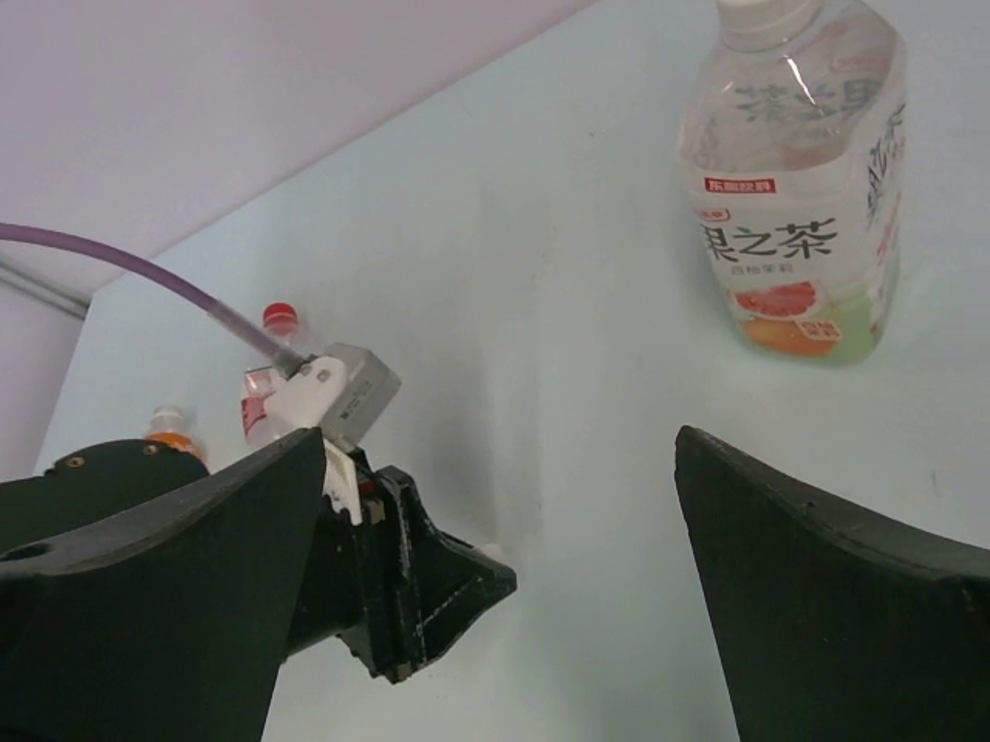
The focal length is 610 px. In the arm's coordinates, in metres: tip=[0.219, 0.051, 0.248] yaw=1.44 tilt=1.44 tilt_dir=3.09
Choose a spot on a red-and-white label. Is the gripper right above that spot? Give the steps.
Red-and-white label: at (713, 184)
Going straight down, the gripper lands at: (720, 595)
Gap right in the image ≈ 0.059 m
Gap up in the image ≈ 0.119 m
Image right, in the arm's axes = (cos(yaw), sin(yaw)) = (cos(1.44), sin(1.44)) = (0.130, 0.991)
Image up, in the arm's axes = (-sin(yaw), cos(yaw)) = (-0.991, 0.130)
Move = gap right · image right + gap up · image up = 0.059 · (0.130, 0.991) + 0.119 · (-0.991, 0.130) = (-0.110, 0.074) m
Goal = tip + move = (0.219, 0.051) + (-0.110, 0.074) = (0.109, 0.125) m
Length of the move = √((-0.110)² + 0.074²) = 0.133 m
Lined up (within 0.02 m)? 0.133 ≥ 0.02, so no
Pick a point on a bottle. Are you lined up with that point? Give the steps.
Bottle: at (792, 127)
Going straight down, the gripper lands at: (720, 595)
Gap right in the image ≈ 0.089 m
Gap up in the image ≈ 0.119 m
Image right, in the arm's axes = (cos(yaw), sin(yaw)) = (cos(1.44), sin(1.44)) = (0.130, 0.991)
Image up, in the arm's axes = (-sin(yaw), cos(yaw)) = (-0.991, 0.130)
Move = gap right · image right + gap up · image up = 0.089 · (0.130, 0.991) + 0.119 · (-0.991, 0.130) = (-0.106, 0.104) m
Goal = tip + move = (0.219, 0.051) + (-0.106, 0.104) = (0.113, 0.155) m
Length of the move = √((-0.106)² + 0.104²) = 0.148 m
Lined up (within 0.02 m)? 0.148 ≥ 0.02, so no
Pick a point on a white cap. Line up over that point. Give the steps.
White cap: at (754, 23)
Going straight down, the gripper lands at: (720, 595)
Gap right in the image ≈ 0.086 m
Gap up in the image ≈ 0.135 m
Image right, in the arm's axes = (cos(yaw), sin(yaw)) = (cos(1.44), sin(1.44)) = (0.130, 0.991)
Image up, in the arm's axes = (-sin(yaw), cos(yaw)) = (-0.991, 0.130)
Move = gap right · image right + gap up · image up = 0.086 · (0.130, 0.991) + 0.135 · (-0.991, 0.130) = (-0.123, 0.103) m
Goal = tip + move = (0.219, 0.051) + (-0.123, 0.103) = (0.096, 0.154) m
Length of the move = √((-0.123)² + 0.103²) = 0.160 m
Lined up before moving (within 0.02 m)? 0.160 ≥ 0.02, so no
